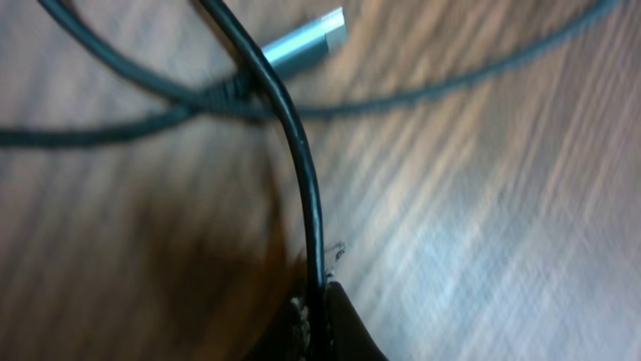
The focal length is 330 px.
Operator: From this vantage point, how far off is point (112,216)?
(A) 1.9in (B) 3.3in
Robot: B
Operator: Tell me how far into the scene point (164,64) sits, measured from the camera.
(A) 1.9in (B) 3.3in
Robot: B
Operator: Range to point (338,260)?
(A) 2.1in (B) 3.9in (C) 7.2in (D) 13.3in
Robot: B
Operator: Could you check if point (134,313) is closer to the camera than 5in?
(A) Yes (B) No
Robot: A
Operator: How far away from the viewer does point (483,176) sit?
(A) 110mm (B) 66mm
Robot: A
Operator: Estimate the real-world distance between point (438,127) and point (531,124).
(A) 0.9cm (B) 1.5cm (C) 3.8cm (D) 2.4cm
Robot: C
